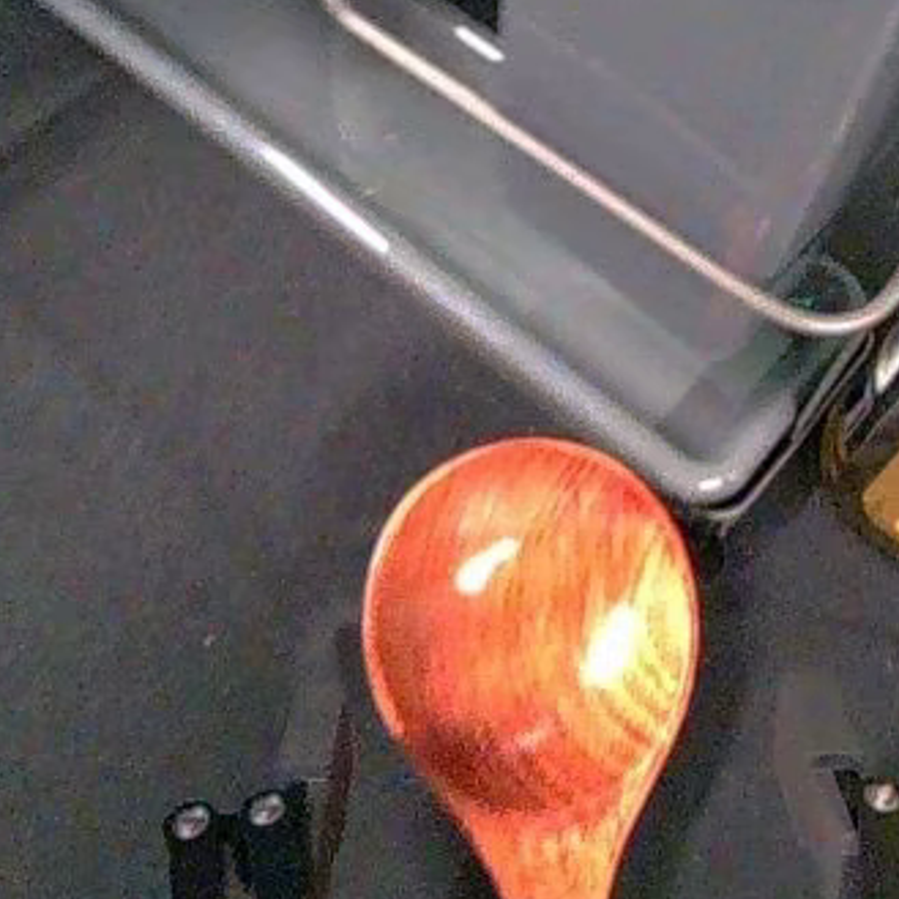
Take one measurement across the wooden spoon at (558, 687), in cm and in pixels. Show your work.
Physical size: about 5.7 cm
Opposite edges: (367, 687), (695, 687)
Size in pixels = 695 - 367 = 328 px
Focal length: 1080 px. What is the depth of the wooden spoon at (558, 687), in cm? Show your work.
Depth = focal length * physical size / size in pixels = 1080 * 5.7 / 328 = 18.8 cm
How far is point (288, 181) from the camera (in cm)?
23.8
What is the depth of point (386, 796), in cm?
20.3
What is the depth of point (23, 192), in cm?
24.6
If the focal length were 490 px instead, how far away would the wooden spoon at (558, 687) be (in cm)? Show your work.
Depth = focal length * physical size / size in pixels = 490 * 5.7 / 328 = 8.5 cm
